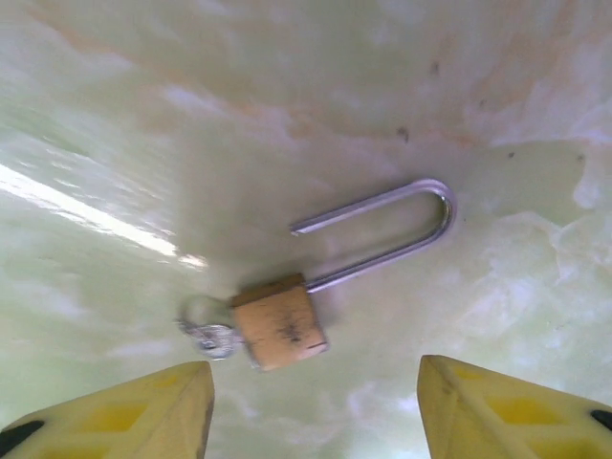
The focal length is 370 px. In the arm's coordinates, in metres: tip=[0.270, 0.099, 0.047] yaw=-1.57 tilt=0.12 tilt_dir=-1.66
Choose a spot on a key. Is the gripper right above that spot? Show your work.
Key: pixel (206, 335)
Where the gripper would land: (303, 306)
Gap right in the image ≈ -0.035 m
Gap up in the image ≈ -0.017 m
Image right, in the arm's axes = (cos(yaw), sin(yaw)) = (cos(-1.57), sin(-1.57)) = (0.001, -1.000)
Image up, in the arm's axes = (-sin(yaw), cos(yaw)) = (1.000, 0.001)
Move = gap right × image right + gap up × image up = -0.035 × (0.001, -1.000) + (-0.017) × (1.000, 0.001) = (-0.017, 0.035) m
Target = tip + move = (0.270, 0.099) + (-0.017, 0.035) = (0.253, 0.134) m
Length of the move = √((-0.017)² + 0.035²) = 0.039 m
Lined up (within 0.02 m)? 0.039 ≥ 0.02, so no
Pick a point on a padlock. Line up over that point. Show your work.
Padlock: pixel (279, 322)
Where the gripper would land: (303, 306)
Gap right in the image ≈ -0.008 m
Gap up in the image ≈ -0.005 m
Image right, in the arm's axes = (cos(yaw), sin(yaw)) = (cos(-1.57), sin(-1.57)) = (0.001, -1.000)
Image up, in the arm's axes = (-sin(yaw), cos(yaw)) = (1.000, 0.001)
Move = gap right × image right + gap up × image up = -0.008 × (0.001, -1.000) + (-0.005) × (1.000, 0.001) = (-0.005, 0.008) m
Target = tip + move = (0.270, 0.099) + (-0.005, 0.008) = (0.265, 0.107) m
Length of the move = √((-0.005)² + 0.008²) = 0.009 m
Lined up before the move (within 0.02 m)? 0.009 < 0.02, so yes
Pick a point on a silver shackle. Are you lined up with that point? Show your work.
Silver shackle: pixel (387, 257)
Where the gripper would land: (303, 306)
Gap right in the image ≈ 0.030 m
Gap up in the image ≈ 0.009 m
Image right, in the arm's axes = (cos(yaw), sin(yaw)) = (cos(-1.57), sin(-1.57)) = (0.001, -1.000)
Image up, in the arm's axes = (-sin(yaw), cos(yaw)) = (1.000, 0.001)
Move = gap right × image right + gap up × image up = 0.030 × (0.001, -1.000) + 0.009 × (1.000, 0.001) = (0.009, -0.030) m
Target = tip + move = (0.270, 0.099) + (0.009, -0.030) = (0.279, 0.069) m
Length of the move = √(0.009² + (-0.030)²) = 0.031 m
Lined up (within 0.02 m)? 0.031 ≥ 0.02, so no
